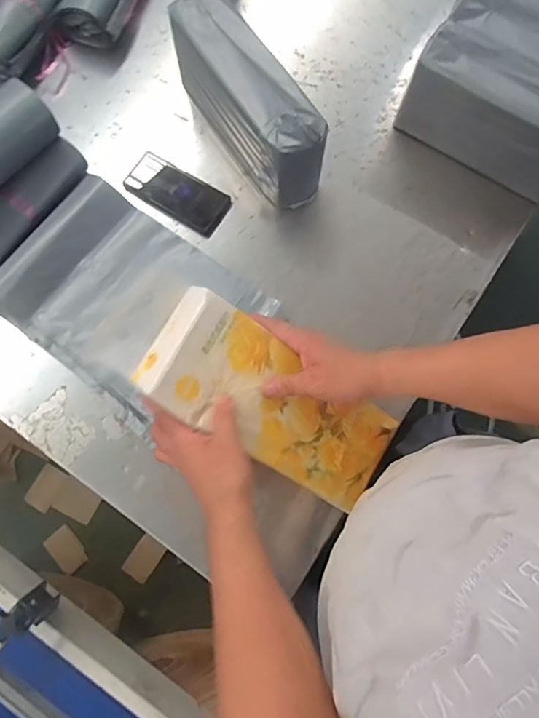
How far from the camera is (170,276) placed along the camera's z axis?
27.53 inches

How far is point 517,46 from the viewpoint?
26.06 inches

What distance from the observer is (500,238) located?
2.411 ft

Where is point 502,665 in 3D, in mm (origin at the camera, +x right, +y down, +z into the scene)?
(109, 143, 224)

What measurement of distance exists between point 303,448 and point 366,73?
0.663 m

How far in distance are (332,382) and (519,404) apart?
175mm

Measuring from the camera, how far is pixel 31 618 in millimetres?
666

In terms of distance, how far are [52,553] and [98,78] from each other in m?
1.254

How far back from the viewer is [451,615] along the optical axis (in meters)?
0.268

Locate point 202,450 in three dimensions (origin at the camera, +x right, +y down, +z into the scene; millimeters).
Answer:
(-68, 93, 477)

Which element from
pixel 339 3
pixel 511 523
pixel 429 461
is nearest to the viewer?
pixel 511 523

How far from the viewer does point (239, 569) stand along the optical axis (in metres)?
0.428

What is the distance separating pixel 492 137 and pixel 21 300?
73.5cm

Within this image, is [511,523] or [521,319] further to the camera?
[521,319]

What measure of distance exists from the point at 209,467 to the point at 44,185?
1.667 feet

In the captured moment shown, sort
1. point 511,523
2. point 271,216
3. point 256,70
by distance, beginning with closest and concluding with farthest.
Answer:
point 511,523
point 256,70
point 271,216

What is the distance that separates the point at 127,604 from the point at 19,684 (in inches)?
29.25

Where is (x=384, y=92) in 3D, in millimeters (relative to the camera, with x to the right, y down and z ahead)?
(198, -459, 791)

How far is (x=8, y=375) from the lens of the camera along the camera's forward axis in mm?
695

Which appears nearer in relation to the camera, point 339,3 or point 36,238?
point 36,238

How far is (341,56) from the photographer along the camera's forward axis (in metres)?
0.810

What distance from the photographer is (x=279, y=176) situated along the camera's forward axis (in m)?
0.666

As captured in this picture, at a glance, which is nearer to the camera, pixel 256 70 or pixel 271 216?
pixel 256 70
